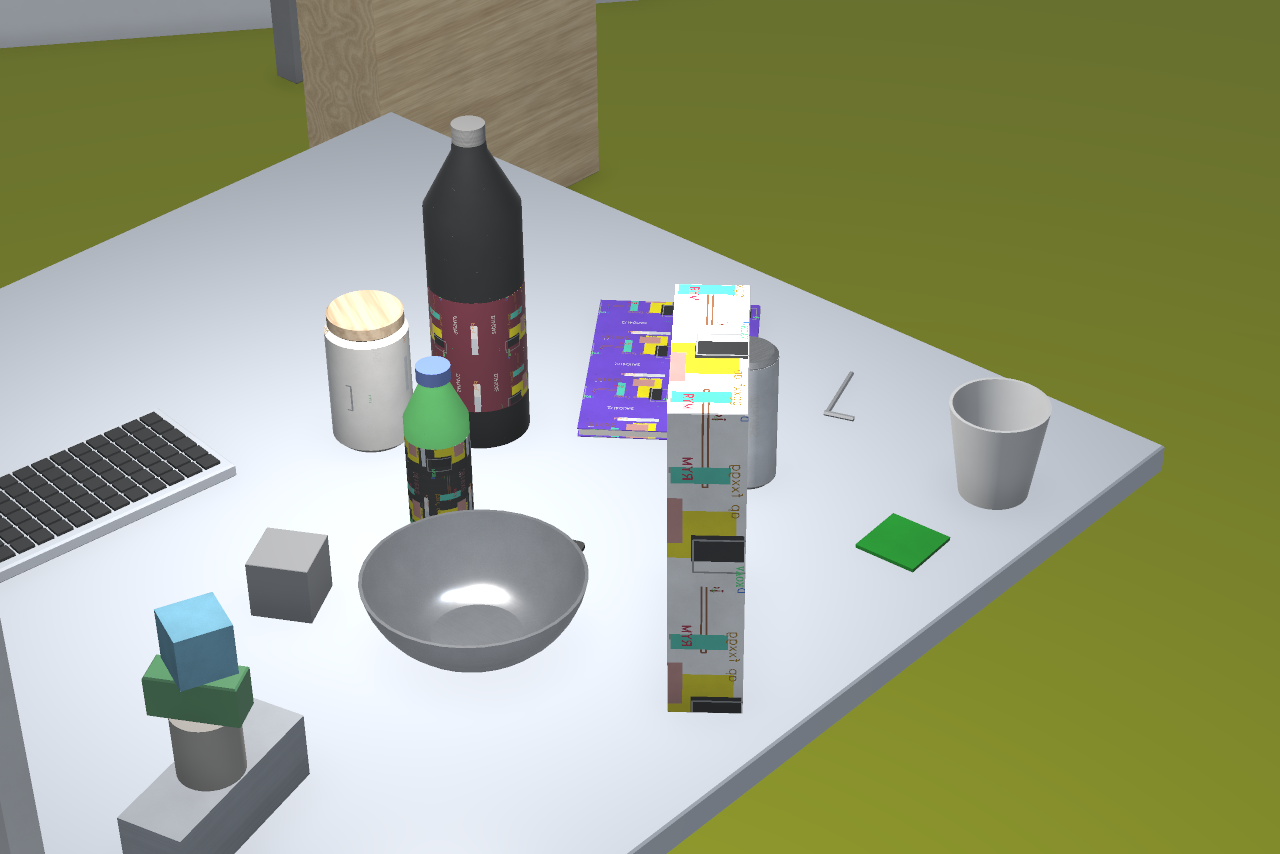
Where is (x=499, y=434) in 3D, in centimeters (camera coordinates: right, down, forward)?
(-12.9, 0.7, 227.4)

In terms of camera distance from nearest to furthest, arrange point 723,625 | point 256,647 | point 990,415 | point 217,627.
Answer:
point 217,627
point 723,625
point 256,647
point 990,415

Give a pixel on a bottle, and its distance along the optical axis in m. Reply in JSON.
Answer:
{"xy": [478, 285], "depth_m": 2.183}

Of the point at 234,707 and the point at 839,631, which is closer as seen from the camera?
the point at 234,707

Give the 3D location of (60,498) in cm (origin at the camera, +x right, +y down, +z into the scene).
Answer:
(-51.3, 6.3, 218.6)

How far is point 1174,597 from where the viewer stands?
3264 mm

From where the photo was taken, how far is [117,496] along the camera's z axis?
7.179ft

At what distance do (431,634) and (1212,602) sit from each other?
152.8cm

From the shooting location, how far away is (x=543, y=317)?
8.115 feet

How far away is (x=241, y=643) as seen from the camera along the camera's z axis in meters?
2.039

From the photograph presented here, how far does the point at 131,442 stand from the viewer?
7.415 feet

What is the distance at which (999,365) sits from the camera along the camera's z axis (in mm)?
3749

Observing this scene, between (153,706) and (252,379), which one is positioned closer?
(153,706)

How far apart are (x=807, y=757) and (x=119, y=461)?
1089mm

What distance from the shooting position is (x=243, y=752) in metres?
1.810

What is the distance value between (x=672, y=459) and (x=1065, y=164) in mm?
2617

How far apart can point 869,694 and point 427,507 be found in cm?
41.7

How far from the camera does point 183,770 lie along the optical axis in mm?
1797

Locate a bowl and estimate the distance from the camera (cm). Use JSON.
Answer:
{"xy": [473, 588], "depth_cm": 208.5}
